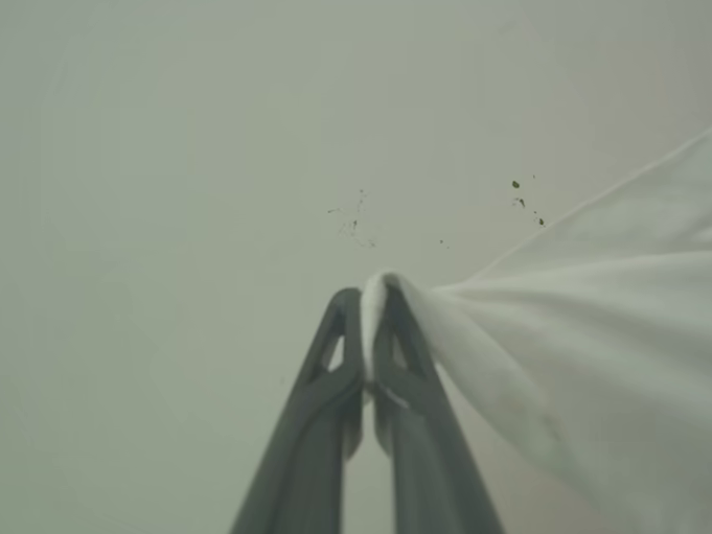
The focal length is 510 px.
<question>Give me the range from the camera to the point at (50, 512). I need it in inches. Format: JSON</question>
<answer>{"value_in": 13.1}</answer>
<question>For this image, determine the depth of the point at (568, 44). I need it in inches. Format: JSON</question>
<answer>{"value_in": 13.9}</answer>
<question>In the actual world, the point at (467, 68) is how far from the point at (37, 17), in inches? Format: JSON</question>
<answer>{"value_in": 12.0}</answer>
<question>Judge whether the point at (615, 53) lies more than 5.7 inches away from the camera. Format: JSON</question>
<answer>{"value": true}</answer>
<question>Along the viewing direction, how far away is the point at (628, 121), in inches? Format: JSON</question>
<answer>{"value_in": 13.9}</answer>
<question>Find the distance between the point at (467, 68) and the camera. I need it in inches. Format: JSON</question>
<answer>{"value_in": 14.1}</answer>
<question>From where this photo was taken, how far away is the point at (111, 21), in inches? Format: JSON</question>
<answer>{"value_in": 14.4}</answer>
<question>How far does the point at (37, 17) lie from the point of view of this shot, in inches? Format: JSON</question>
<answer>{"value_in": 14.4}</answer>
